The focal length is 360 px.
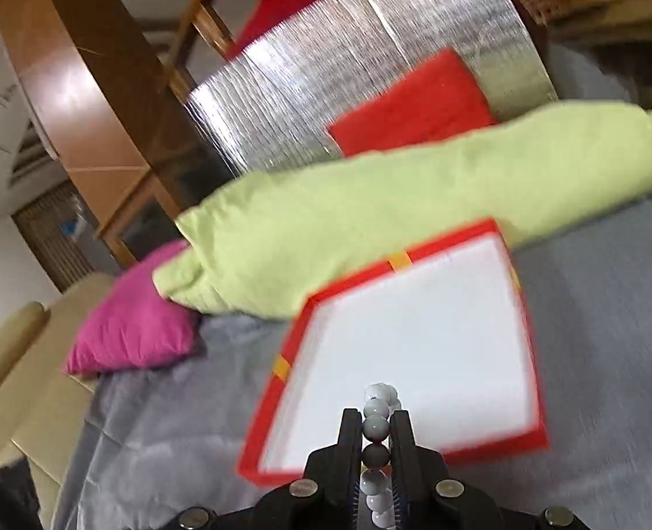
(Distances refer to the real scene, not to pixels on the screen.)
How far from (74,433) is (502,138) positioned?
100.7 cm

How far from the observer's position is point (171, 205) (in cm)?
101.2

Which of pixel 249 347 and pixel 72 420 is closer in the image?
pixel 249 347

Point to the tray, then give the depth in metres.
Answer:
(272, 398), 0.361 metres

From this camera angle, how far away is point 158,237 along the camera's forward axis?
3.623ft

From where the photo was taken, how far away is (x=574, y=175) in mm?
304

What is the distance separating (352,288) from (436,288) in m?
0.129

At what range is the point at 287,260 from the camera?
499 millimetres

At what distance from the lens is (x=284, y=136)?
1.042 m

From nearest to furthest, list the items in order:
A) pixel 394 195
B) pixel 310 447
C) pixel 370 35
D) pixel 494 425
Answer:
pixel 494 425, pixel 310 447, pixel 394 195, pixel 370 35

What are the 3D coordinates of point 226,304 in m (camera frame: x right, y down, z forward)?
(-0.172, 0.063, 0.595)

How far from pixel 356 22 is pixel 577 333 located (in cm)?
93.3

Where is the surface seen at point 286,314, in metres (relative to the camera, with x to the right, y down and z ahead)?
(-0.061, 0.075, 0.541)

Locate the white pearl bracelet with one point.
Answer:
(377, 428)

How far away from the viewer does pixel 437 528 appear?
0.187 ft

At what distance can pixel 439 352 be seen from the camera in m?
0.283

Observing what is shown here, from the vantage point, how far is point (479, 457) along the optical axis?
0.177 m

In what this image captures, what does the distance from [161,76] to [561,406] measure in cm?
143.4

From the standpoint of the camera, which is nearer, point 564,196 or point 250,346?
point 564,196
